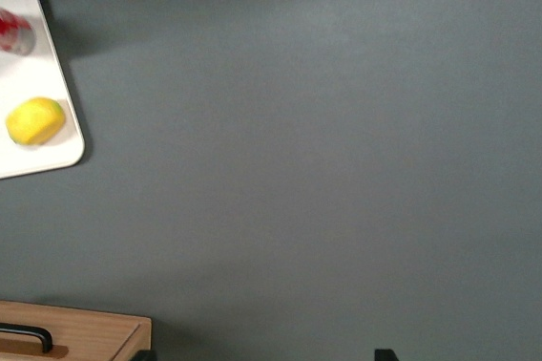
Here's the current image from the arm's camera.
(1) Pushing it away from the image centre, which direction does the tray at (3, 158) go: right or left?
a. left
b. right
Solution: a. left
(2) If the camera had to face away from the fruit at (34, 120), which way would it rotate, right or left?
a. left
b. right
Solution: b. right
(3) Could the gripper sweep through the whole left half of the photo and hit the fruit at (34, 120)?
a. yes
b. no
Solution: a. yes
